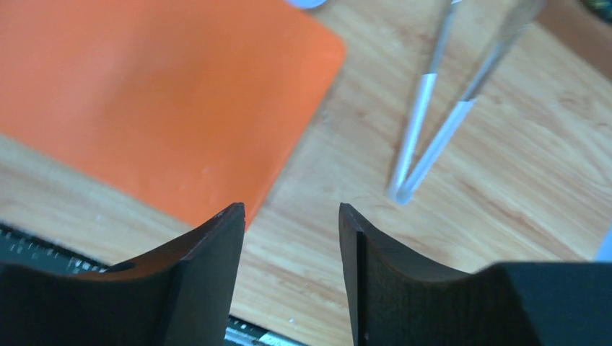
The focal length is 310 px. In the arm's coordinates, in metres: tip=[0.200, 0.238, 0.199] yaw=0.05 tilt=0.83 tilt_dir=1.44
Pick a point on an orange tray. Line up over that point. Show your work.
Orange tray: at (162, 91)
Spot straight below the gripper: (269, 186)
Offset right in the image ≈ -0.082 m
Offset up in the image ≈ 0.075 m
Image right, in the arm's axes = (cos(yaw), sin(yaw)) = (cos(0.05), sin(0.05)) = (0.999, 0.050)
Image up, in the arm's axes = (-sin(yaw), cos(yaw)) = (-0.050, 0.999)
Move = offset right · image right + offset up · image up = -0.082 · (0.999, 0.050) + 0.075 · (-0.050, 0.999) = (-0.086, 0.071) m
Goal = tip + move = (0.200, 0.238) + (-0.086, 0.071) = (0.114, 0.309) m
Length of the move = √((-0.086)² + 0.071²) = 0.112 m
Already lined up (within 0.02 m)? 0.112 ≥ 0.02, so no
